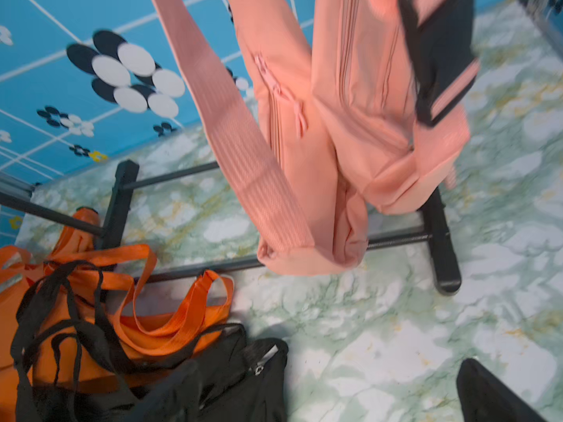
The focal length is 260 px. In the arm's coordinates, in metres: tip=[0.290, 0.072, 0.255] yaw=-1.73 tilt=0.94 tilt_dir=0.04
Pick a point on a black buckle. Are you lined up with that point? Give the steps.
Black buckle: pixel (439, 41)
Where the gripper would land if it went straight down: (377, 367)
Gap right in the picture ≈ 0.059 m
Gap up in the picture ≈ 0.127 m
Picture right, in the arm's axes = (cos(yaw), sin(yaw)) = (cos(-1.73), sin(-1.73)) = (-0.159, -0.987)
Picture up, in the arm's axes = (-sin(yaw), cos(yaw)) = (0.987, -0.159)
Move = gap right * picture right + gap up * picture up = 0.059 * (-0.159, -0.987) + 0.127 * (0.987, -0.159) = (0.116, -0.078) m
New position = tip + move = (0.290, 0.072) + (0.116, -0.078) = (0.406, -0.006) m
Length of the move = sqrt(0.116^2 + (-0.078)^2) = 0.140 m
Lined up (within 0.02 m)? 0.140 >= 0.02, so no
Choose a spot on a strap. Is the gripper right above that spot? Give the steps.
Strap: pixel (250, 168)
Where the gripper would land if it went straight down: (377, 367)
Gap right in the picture ≈ -0.050 m
Gap up in the picture ≈ 0.104 m
Picture right, in the arm's axes = (cos(yaw), sin(yaw)) = (cos(-1.73), sin(-1.73)) = (-0.159, -0.987)
Picture up, in the arm's axes = (-sin(yaw), cos(yaw)) = (0.987, -0.159)
Move = gap right * picture right + gap up * picture up = -0.050 * (-0.159, -0.987) + 0.104 * (0.987, -0.159) = (0.111, 0.033) m
New position = tip + move = (0.290, 0.072) + (0.111, 0.033) = (0.401, 0.105) m
Length of the move = sqrt(0.111^2 + 0.033^2) = 0.116 m
Lined up (within 0.02 m)? 0.116 >= 0.02, so no
